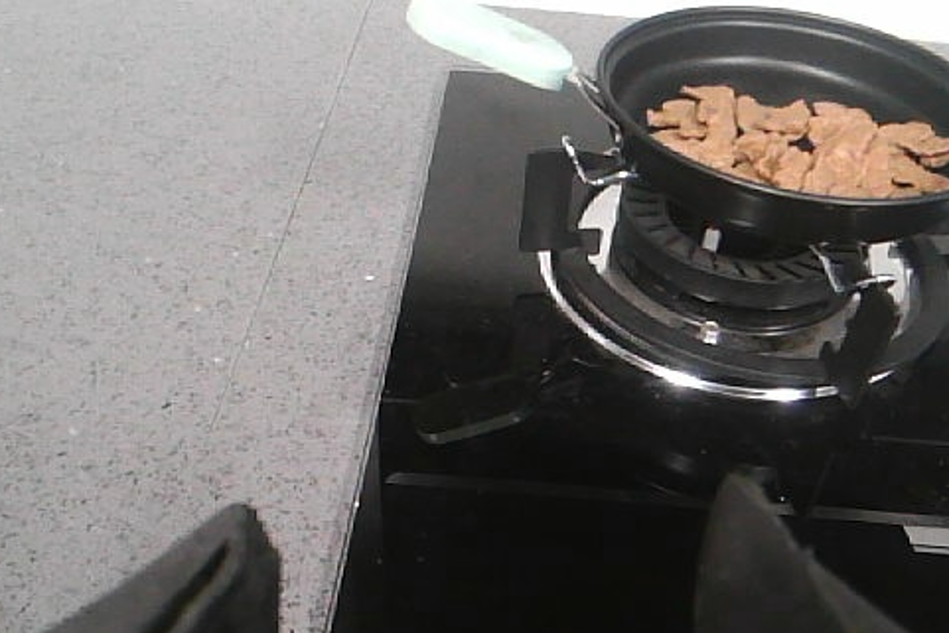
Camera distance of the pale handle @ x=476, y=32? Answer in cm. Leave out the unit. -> 35
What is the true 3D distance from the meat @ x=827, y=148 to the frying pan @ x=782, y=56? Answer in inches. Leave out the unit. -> 3
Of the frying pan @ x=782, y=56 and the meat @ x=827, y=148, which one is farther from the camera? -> frying pan
